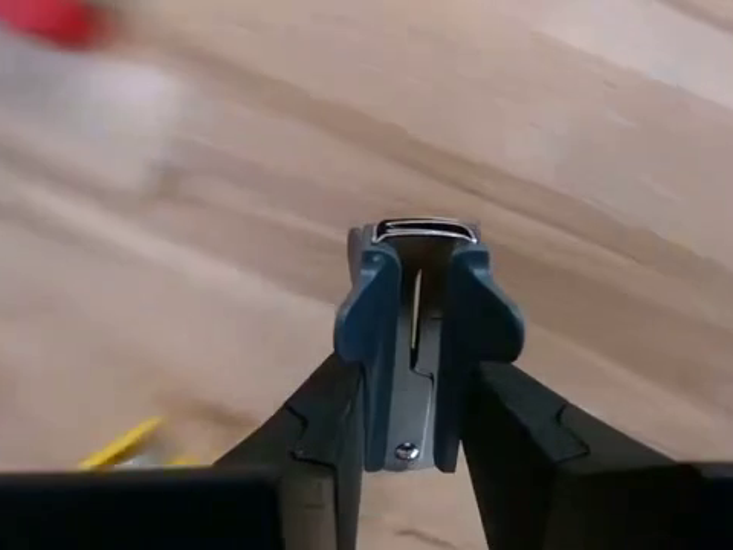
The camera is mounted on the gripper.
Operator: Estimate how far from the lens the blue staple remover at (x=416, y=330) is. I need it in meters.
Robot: about 0.096 m
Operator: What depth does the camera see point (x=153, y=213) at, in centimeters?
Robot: about 15.6 cm
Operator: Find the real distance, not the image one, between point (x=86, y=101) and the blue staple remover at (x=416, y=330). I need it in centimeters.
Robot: about 13.1 cm
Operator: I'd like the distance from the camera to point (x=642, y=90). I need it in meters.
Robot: about 0.132 m
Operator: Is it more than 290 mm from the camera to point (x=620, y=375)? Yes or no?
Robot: no
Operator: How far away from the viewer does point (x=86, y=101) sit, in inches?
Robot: about 6.0 in
